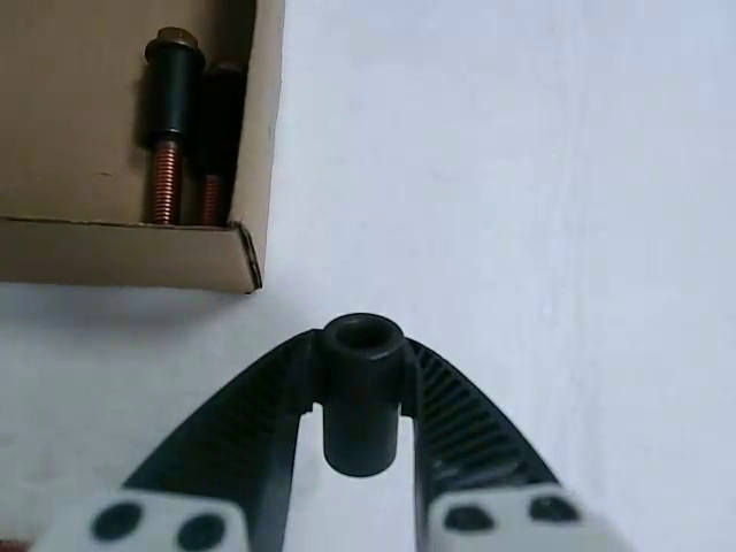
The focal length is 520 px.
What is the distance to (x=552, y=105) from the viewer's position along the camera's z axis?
215mm

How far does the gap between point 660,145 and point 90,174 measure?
8.68 inches

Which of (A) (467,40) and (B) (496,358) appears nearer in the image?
(B) (496,358)

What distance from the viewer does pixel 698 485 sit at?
0.176 metres

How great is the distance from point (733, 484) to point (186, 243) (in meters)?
0.196

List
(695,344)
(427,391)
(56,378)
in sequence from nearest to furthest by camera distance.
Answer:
(427,391) → (56,378) → (695,344)

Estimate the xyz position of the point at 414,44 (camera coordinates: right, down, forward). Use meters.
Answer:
(0.021, -0.094, 0.216)

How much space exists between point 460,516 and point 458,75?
183mm

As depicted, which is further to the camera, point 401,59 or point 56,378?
point 401,59

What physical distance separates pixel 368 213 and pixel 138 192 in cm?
8.1

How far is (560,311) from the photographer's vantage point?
0.189 m

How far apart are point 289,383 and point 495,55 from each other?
6.85 inches

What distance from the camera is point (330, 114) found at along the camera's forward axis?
20.2 cm

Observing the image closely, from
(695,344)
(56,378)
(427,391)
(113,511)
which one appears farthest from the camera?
(695,344)

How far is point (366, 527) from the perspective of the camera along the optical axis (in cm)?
16.0

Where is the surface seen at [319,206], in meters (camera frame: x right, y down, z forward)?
(-0.016, -0.023, 0.190)

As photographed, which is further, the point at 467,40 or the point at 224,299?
the point at 467,40

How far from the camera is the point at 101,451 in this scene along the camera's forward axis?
0.158m

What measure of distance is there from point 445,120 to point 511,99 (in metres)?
0.030

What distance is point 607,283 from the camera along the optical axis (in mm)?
194

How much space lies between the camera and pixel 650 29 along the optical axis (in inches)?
9.19

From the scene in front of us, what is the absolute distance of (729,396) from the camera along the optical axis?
0.612ft

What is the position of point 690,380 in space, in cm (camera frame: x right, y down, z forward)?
(11.7, 3.9, 18.7)
